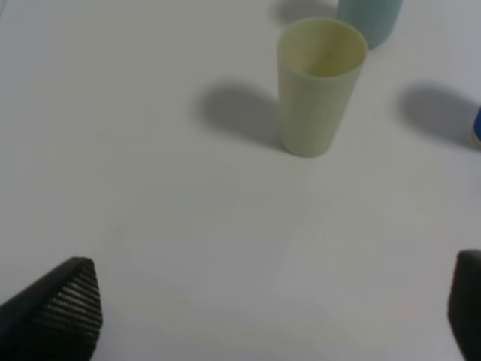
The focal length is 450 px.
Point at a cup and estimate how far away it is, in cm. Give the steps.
Position in the image: (321, 52)
Opposite edges: (284, 144), (334, 19)
Size in the image = √((334 − 284)² + (144 − 19)²) = 135 px
Physical size ≈ 10.4 cm
Depth = focal length × physical size ÷ size in the image = 450 × 10.4 ÷ 135 = 34.7 cm
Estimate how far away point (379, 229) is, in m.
0.331
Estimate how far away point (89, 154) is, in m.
0.371
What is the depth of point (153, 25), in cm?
48.2
